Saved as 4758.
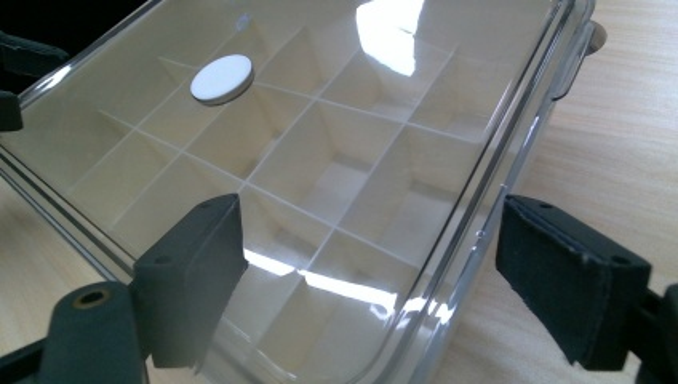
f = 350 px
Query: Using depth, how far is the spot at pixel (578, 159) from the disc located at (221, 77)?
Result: 19.7 centimetres
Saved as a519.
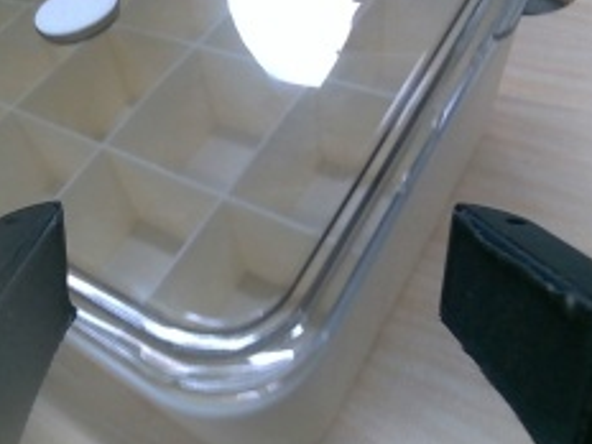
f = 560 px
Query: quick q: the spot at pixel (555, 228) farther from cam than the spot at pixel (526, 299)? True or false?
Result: true
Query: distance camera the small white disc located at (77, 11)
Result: 20.2 centimetres
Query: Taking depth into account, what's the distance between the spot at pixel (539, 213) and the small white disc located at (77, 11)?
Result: 19.4 centimetres
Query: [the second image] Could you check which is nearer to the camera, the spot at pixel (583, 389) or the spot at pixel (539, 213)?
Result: the spot at pixel (583, 389)
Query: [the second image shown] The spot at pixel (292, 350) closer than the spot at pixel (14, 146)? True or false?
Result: true
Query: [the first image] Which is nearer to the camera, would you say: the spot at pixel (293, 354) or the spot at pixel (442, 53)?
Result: the spot at pixel (293, 354)
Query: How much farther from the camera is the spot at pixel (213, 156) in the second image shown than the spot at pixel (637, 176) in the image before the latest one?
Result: 7.9 centimetres
